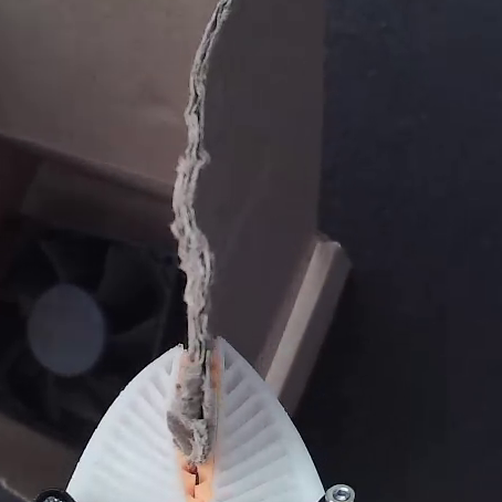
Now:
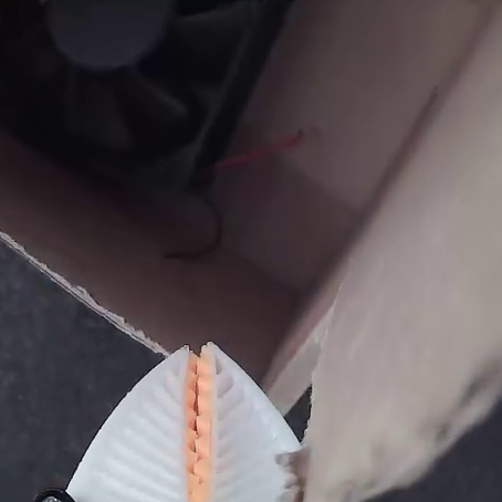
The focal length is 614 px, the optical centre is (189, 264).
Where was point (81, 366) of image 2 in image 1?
out of view
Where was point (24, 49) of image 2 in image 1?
[17, 352]
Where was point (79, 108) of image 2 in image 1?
[61, 395]
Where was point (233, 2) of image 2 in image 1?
[150, 321]
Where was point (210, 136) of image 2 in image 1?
hidden
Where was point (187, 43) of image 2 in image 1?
[123, 353]
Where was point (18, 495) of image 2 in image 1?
out of view
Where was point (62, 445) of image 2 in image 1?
out of view
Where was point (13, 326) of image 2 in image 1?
out of view
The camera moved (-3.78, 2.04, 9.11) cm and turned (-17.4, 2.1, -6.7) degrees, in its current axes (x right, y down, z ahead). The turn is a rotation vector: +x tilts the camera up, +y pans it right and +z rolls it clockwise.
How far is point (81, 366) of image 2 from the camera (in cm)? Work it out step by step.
In image 1: out of view, so can't triangulate
Estimated depth ~ 22.7 cm
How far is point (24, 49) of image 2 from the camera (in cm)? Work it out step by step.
In image 1: (17, 352)
Lens distortion: too large to triangulate
Estimated depth ~ 19.3 cm
